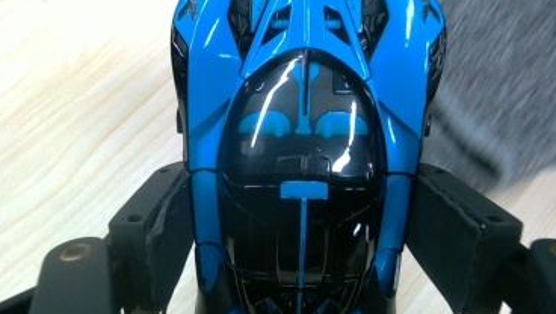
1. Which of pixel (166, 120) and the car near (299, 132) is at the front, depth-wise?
The car near (299, 132).
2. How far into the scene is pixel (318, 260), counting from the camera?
7.8 cm.
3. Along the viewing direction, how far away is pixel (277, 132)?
7.9 cm.
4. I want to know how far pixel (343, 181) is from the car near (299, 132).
1.6 cm.
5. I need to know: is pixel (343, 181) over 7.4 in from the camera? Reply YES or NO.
NO.
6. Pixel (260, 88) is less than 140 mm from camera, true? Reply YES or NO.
YES.
